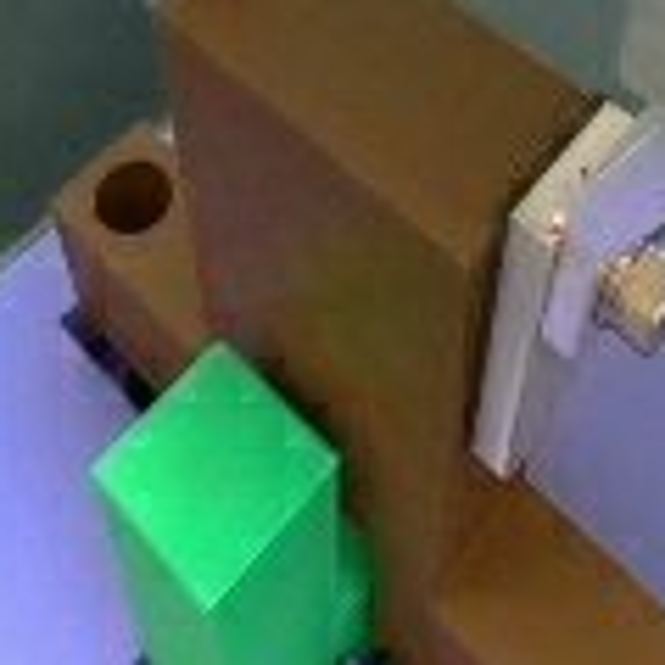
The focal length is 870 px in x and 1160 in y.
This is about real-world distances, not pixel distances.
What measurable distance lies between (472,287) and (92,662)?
0.385 feet

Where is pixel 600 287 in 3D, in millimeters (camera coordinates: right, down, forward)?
(34, -4, 113)

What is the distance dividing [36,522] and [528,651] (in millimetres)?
116

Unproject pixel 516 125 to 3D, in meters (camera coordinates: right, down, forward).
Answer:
(0.025, -0.021, 0.120)

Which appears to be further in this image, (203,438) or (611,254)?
(203,438)

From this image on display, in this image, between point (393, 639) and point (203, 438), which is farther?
point (393, 639)

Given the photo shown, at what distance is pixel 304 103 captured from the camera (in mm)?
124

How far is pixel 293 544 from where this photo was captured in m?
0.145

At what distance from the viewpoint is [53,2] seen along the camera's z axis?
318mm

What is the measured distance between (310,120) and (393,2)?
0.90 inches

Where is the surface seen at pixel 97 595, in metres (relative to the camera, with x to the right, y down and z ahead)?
(-0.053, 0.045, 0.194)

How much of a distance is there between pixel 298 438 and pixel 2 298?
0.126 meters

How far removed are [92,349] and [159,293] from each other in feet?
0.183

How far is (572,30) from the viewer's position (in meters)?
0.351

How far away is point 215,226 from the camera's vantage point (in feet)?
0.509

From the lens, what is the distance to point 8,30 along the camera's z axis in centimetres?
30.8

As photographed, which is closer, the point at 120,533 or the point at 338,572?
the point at 120,533

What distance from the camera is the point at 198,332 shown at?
0.197m

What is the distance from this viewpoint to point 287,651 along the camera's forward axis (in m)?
0.161

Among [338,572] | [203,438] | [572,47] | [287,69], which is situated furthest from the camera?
[572,47]

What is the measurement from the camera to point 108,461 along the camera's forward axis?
146 mm

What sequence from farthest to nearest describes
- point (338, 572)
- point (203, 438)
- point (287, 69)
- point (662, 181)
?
point (338, 572) → point (203, 438) → point (287, 69) → point (662, 181)

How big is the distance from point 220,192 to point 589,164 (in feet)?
0.200
